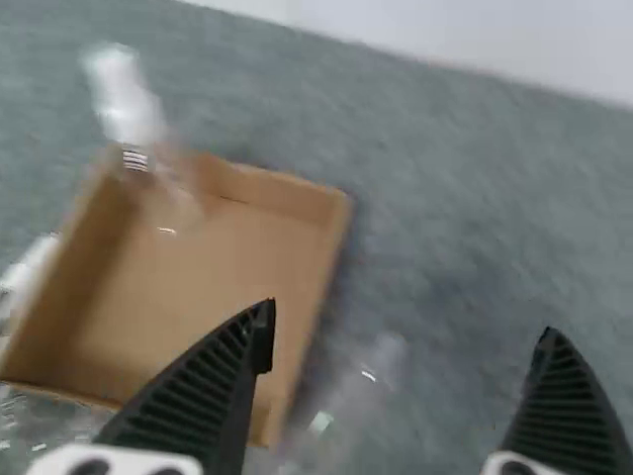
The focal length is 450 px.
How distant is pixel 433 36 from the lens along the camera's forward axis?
0.446 metres

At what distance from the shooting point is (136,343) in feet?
1.107

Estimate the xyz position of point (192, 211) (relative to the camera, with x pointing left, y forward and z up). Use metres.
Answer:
(0.099, 0.369, 0.021)

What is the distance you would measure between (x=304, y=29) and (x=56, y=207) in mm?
297

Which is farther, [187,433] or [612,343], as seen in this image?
[612,343]

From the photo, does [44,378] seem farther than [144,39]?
No

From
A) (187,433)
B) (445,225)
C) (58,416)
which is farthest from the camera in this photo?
(445,225)

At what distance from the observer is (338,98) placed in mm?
459

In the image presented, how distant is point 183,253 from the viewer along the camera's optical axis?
1.209 ft

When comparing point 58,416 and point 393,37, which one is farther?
point 393,37

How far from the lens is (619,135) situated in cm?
44.1

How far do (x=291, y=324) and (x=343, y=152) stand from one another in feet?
0.583

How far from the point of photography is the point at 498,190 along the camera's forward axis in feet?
1.365

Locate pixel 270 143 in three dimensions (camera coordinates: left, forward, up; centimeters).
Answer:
(4.4, 43.7, 9.0)

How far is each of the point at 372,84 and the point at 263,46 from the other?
0.122m

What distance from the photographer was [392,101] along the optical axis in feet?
1.496

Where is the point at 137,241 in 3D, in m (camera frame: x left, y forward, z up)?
(0.143, 0.368, -0.003)

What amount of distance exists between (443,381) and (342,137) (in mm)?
239

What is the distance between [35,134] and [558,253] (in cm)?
47.9

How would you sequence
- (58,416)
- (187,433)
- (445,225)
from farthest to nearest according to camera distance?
(445,225)
(58,416)
(187,433)

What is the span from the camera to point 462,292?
1.228 ft

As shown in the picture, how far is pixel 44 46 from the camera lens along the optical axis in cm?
47.2

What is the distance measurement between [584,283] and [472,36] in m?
0.249
